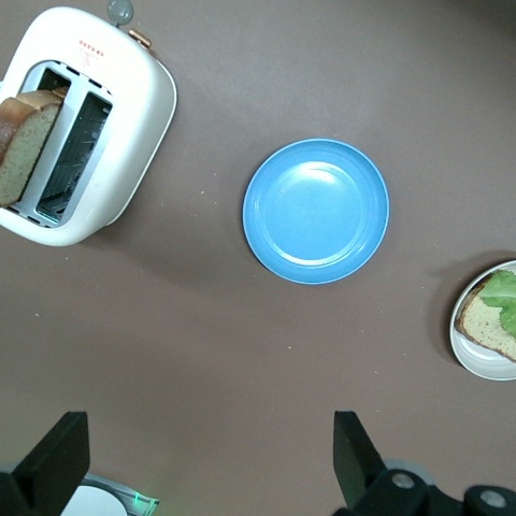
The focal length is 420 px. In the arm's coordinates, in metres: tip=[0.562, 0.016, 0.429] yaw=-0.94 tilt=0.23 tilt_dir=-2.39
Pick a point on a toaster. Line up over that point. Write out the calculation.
Toaster: at (114, 117)
Going straight down, the gripper lands at: (222, 211)
Offset right in the image: about -0.096 m
Offset up in the image: about 0.122 m
Image right, in the arm's axes = (cos(yaw), sin(yaw)) = (cos(-0.94), sin(-0.94)) = (0.590, -0.808)
Image up, in the arm's axes = (-sin(yaw), cos(yaw)) = (0.808, 0.590)
Move = offset right * image right + offset up * image up = -0.096 * (0.590, -0.808) + 0.122 * (0.808, 0.590) = (0.042, 0.150) m
New position = tip + move = (0.562, 0.016) + (0.042, 0.150) = (0.604, 0.166) m
Length of the move = sqrt(0.042^2 + 0.150^2) = 0.156 m
Lined up before the move (within 0.02 m)? 0.156 >= 0.02, so no
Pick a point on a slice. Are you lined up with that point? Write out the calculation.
Slice: at (22, 124)
Going straight down, the gripper lands at: (222, 211)
Offset right in the image: about -0.153 m
Offset up in the image: about 0.116 m
Image right, in the arm's axes = (cos(yaw), sin(yaw)) = (cos(-0.94), sin(-0.94)) = (0.590, -0.808)
Image up, in the arm's axes = (-sin(yaw), cos(yaw)) = (0.808, 0.590)
Move = offset right * image right + offset up * image up = -0.153 * (0.590, -0.808) + 0.116 * (0.808, 0.590) = (0.003, 0.192) m
New position = tip + move = (0.562, 0.016) + (0.003, 0.192) = (0.565, 0.208) m
Length of the move = sqrt(0.003^2 + 0.192^2) = 0.192 m
Lined up (within 0.02 m)? 0.192 >= 0.02, so no
